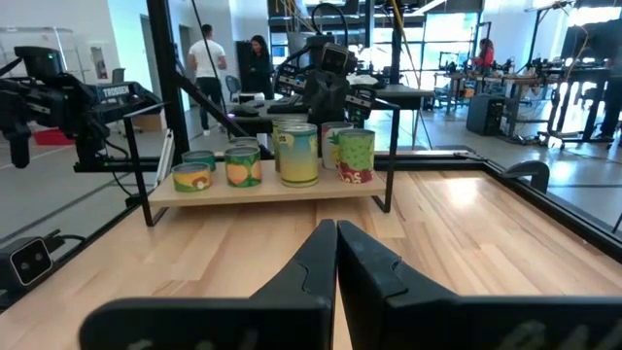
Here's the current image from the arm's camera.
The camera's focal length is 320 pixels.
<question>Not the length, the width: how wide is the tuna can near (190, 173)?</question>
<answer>6.0 cm</answer>
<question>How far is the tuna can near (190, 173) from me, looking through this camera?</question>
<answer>53.5 cm</answer>
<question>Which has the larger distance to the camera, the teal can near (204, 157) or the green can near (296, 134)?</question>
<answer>the teal can</answer>
